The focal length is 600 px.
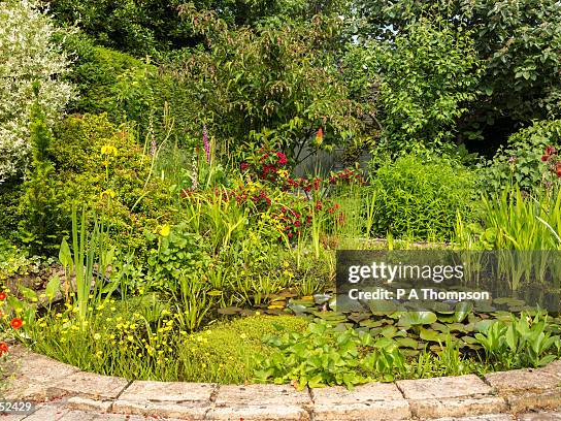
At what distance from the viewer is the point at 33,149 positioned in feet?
14.5

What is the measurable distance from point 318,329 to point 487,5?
6.24 metres

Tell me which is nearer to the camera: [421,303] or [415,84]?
[421,303]

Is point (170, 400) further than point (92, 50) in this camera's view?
No

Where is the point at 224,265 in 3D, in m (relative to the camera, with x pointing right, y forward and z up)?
(-0.43, 4.58, -0.42)

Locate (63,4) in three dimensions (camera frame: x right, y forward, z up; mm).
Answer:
(-3469, 9611, 3288)

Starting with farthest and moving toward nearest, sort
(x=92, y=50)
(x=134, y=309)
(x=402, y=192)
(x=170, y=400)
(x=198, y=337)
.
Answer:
(x=92, y=50)
(x=402, y=192)
(x=134, y=309)
(x=198, y=337)
(x=170, y=400)

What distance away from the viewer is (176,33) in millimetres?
11223

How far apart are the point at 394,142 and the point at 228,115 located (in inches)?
90.1

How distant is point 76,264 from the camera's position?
136 inches

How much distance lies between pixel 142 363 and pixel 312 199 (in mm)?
3049

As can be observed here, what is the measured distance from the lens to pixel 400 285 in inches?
170

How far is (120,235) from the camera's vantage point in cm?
442

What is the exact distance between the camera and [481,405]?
103 inches

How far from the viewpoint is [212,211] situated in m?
4.78

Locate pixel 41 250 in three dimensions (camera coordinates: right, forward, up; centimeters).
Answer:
(-185, 465, -31)

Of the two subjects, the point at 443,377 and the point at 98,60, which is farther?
the point at 98,60

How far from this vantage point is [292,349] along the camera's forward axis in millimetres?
2918

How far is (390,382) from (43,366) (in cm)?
168

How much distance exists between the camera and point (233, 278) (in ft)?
14.7

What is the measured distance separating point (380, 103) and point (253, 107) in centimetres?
285

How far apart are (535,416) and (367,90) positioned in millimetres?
6395

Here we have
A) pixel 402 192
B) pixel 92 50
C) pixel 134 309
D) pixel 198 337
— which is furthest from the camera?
pixel 92 50
